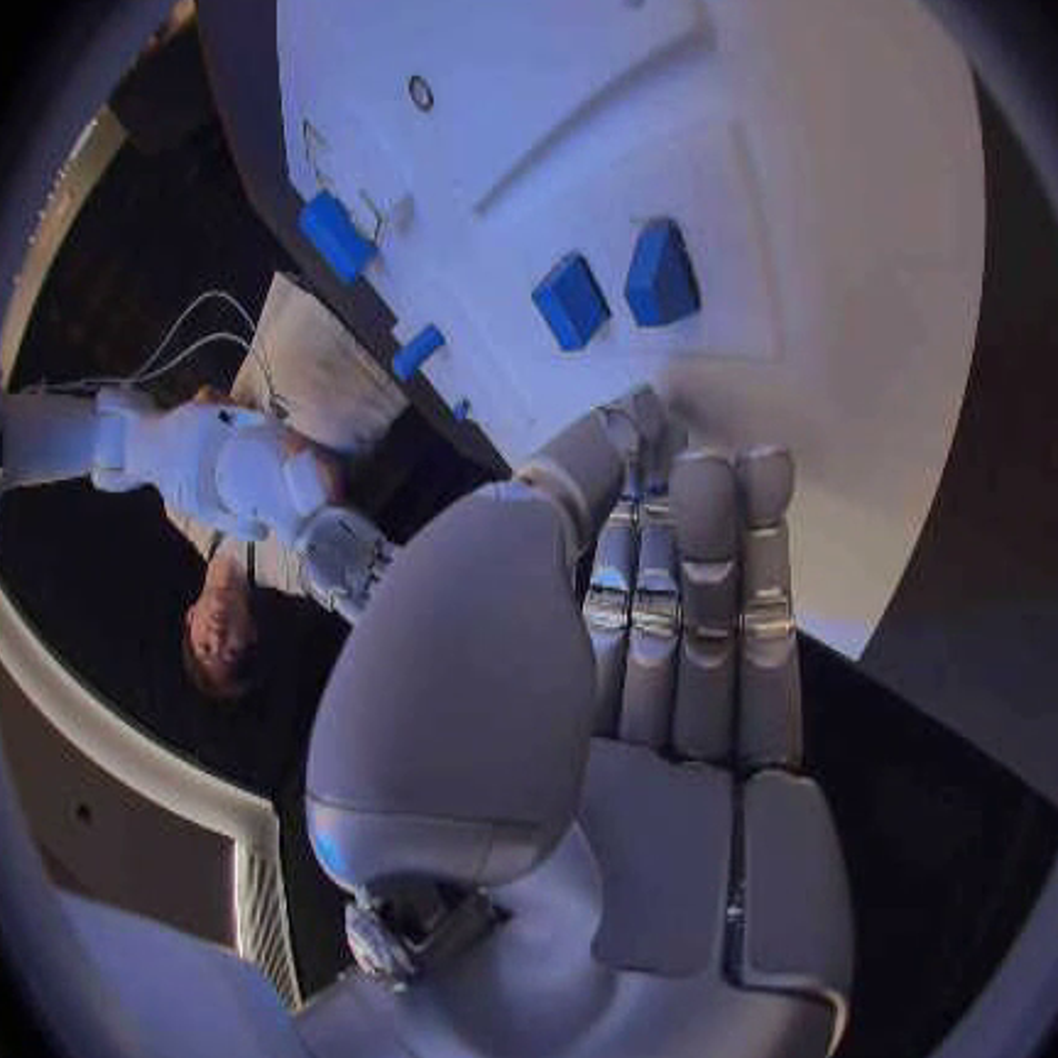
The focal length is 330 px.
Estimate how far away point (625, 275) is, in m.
0.085
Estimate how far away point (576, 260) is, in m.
0.089
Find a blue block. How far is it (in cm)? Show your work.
Location: (569, 297)
Opposite edges: (553, 269), (592, 337)
Size in pixels = sqrt((592 - 553)^2 + (337 - 269)^2) = 78 px
True size ≈ 2.1 cm
Distance = focal length * true size / size in pixels = 330 * 2.1 / 78 = 8.9 cm
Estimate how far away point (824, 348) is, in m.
0.061
